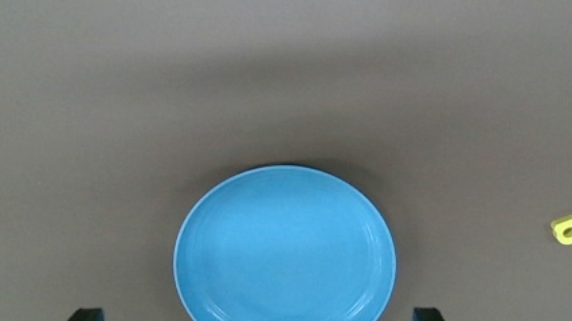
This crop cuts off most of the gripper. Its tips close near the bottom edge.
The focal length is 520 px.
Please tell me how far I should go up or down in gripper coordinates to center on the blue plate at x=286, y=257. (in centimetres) 8.9 cm down.
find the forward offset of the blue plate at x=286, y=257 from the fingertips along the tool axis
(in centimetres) 31.0 cm forward.
